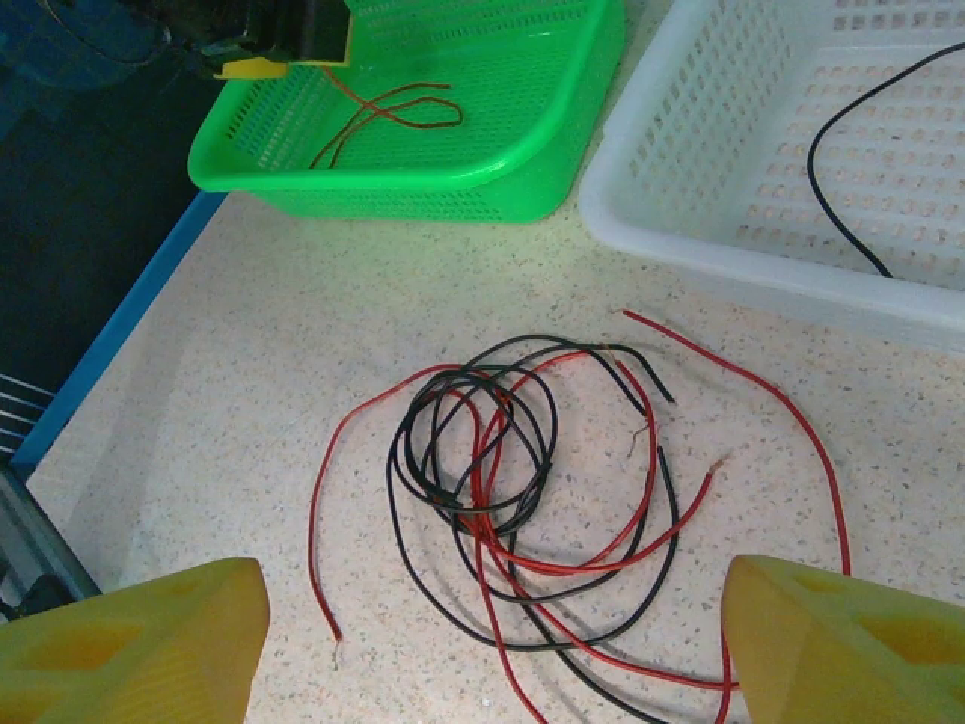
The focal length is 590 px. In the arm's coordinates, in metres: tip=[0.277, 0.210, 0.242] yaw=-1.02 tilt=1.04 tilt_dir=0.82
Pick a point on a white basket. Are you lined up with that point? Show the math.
White basket: at (695, 181)
Spot straight below the gripper: (701, 662)
Gap right in the image ≈ 0.048 m
Gap up in the image ≈ 0.241 m
Image right, in the arm's axes = (cos(yaw), sin(yaw)) = (cos(-1.02), sin(-1.02)) = (0.523, -0.852)
Image up, in the arm's axes = (-sin(yaw), cos(yaw)) = (0.852, 0.523)
Move = gap right × image right + gap up × image up = 0.048 × (0.523, -0.852) + 0.241 × (0.852, 0.523) = (0.230, 0.085) m
New position = tip + move = (0.277, 0.210) + (0.230, 0.085) = (0.507, 0.295) m
Distance to move = √(0.230² + 0.085²) = 0.245 m
Lined up (within 0.02 m)? 0.245 ≥ 0.02, so no
